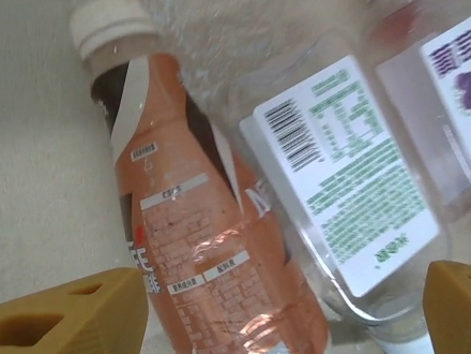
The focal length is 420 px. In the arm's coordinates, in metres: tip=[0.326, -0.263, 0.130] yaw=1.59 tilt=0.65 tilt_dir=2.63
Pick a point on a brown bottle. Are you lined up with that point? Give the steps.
Brown bottle: pixel (208, 273)
Going straight down, the gripper lands at: (224, 242)
Offset right in the image: about -0.005 m
Offset up in the image: about -0.011 m
Image right, in the arm's axes = (cos(yaw), sin(yaw)) = (cos(1.59), sin(1.59)) = (-0.019, 1.000)
Image up, in the arm's axes = (-sin(yaw), cos(yaw)) = (-1.000, -0.019)
Move = offset right * image right + offset up * image up = -0.005 * (-0.019, 1.000) + (-0.011) * (-1.000, -0.019) = (0.011, -0.005) m
New position = tip + move = (0.326, -0.263) + (0.011, -0.005) = (0.337, -0.268) m
Length of the move = sqrt(0.011^2 + (-0.005)^2) = 0.012 m
Lined up (within 0.02 m)? 0.012 < 0.02, so yes
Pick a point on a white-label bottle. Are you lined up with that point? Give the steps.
White-label bottle: pixel (342, 187)
Going straight down, the gripper lands at: (224, 242)
Offset right in the image: about 0.054 m
Offset up in the image: about 0.018 m
Image right, in the arm's axes = (cos(yaw), sin(yaw)) = (cos(1.59), sin(1.59)) = (-0.019, 1.000)
Image up, in the arm's axes = (-sin(yaw), cos(yaw)) = (-1.000, -0.019)
Move = offset right * image right + offset up * image up = 0.054 * (-0.019, 1.000) + 0.018 * (-1.000, -0.019) = (-0.019, 0.054) m
New position = tip + move = (0.326, -0.263) + (-0.019, 0.054) = (0.307, -0.209) m
Length of the move = sqrt((-0.019)^2 + 0.054^2) = 0.057 m
Lined up (within 0.02 m)? 0.057 >= 0.02, so no
